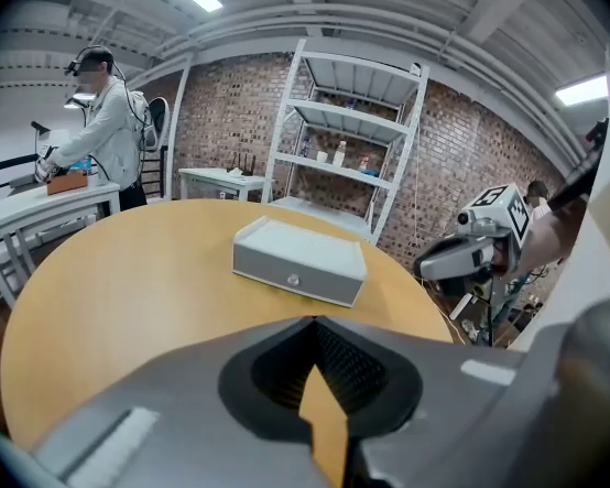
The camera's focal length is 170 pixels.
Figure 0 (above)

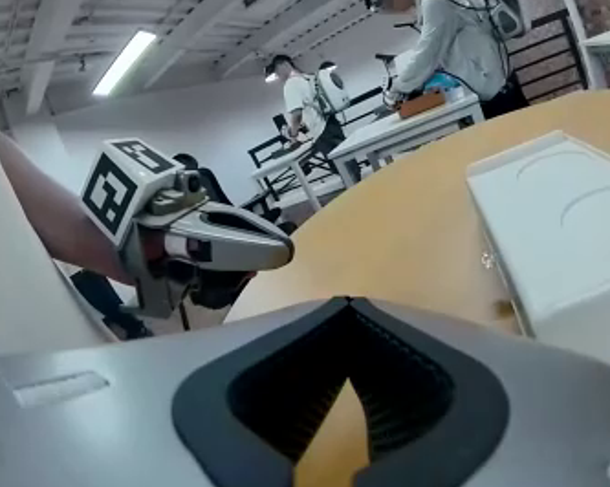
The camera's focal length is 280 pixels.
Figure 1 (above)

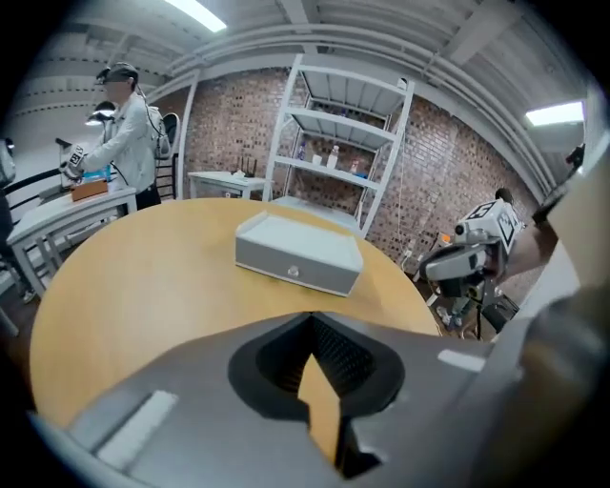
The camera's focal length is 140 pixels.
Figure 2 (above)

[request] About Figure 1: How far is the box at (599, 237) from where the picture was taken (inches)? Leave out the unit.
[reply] 5
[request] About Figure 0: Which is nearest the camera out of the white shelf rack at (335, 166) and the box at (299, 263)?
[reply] box
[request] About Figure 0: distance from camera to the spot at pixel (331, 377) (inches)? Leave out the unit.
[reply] 4
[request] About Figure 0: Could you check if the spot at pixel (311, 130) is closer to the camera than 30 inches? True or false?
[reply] False.
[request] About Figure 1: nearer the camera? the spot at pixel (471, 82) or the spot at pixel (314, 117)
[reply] spot at pixel (471, 82)
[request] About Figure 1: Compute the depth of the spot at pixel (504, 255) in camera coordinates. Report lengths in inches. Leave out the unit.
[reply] 6
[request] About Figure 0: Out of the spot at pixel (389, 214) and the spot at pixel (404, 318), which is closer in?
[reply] spot at pixel (404, 318)
